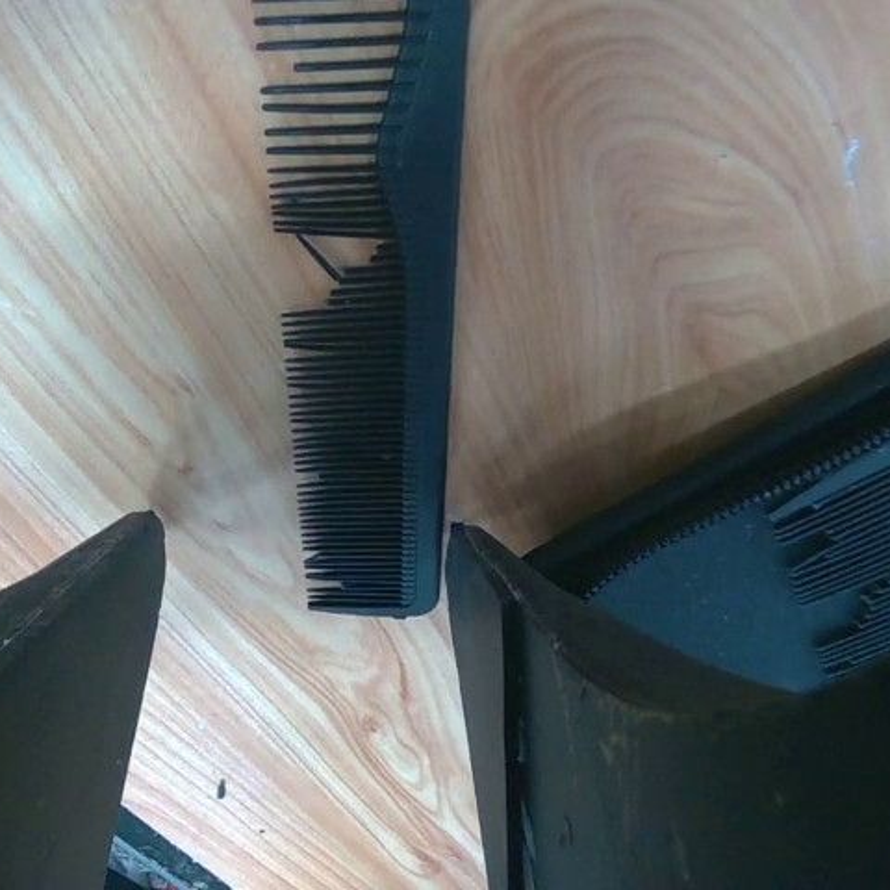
Give the horizontal offset in the image from the fingertips to the handled black comb located at (366, 139). (in mm)
11 right
Checking: how far is the handled black comb located at (366, 139) from my camera right now? (in mm)
113
